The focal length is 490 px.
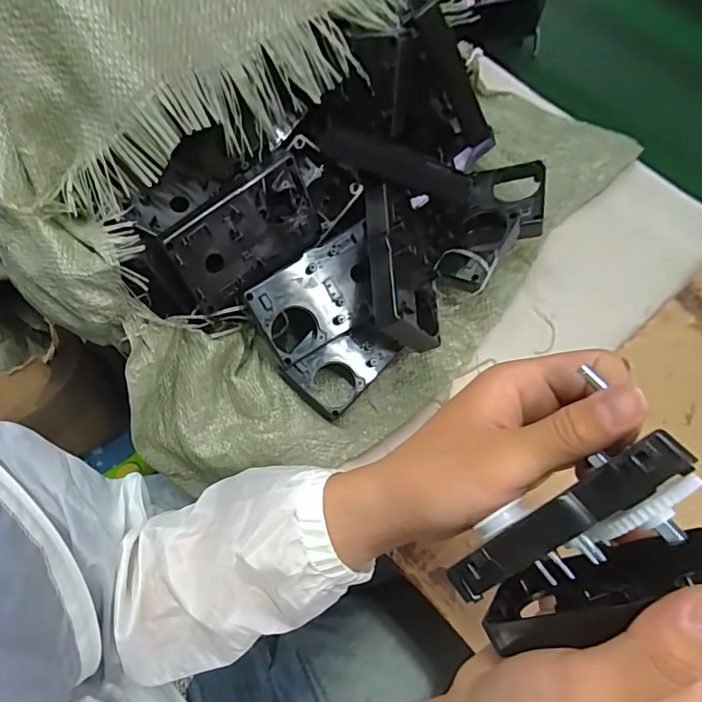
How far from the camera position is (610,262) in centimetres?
47.5

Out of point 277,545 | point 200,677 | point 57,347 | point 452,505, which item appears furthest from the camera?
point 57,347

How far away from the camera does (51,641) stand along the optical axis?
220 millimetres

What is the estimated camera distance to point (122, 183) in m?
0.324

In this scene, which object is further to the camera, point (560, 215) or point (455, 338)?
point (560, 215)

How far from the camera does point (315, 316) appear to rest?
349mm

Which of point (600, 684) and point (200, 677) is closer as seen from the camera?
point (600, 684)

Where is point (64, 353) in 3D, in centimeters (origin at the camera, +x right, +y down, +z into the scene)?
(-46.7, 0.6, 73.2)

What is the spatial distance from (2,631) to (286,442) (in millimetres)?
210

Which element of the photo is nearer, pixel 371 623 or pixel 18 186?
pixel 18 186

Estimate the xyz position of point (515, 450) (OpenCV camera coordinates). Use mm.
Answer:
(68, 46, 221)

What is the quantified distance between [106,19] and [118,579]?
341mm

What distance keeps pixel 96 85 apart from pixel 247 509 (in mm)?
269

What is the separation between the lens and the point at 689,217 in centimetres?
49.4

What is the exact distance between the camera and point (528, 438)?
0.729 ft

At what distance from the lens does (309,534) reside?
264 millimetres

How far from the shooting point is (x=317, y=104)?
0.385 metres

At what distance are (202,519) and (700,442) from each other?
372 millimetres

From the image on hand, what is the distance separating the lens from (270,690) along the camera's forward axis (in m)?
0.369

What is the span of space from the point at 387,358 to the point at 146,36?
25.2cm

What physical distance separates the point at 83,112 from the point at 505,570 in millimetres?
355

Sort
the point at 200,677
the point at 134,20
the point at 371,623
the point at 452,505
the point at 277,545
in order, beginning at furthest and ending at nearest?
1. the point at 371,623
2. the point at 200,677
3. the point at 134,20
4. the point at 277,545
5. the point at 452,505

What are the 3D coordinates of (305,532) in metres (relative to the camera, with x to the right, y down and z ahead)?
(-0.027, 0.106, 0.265)
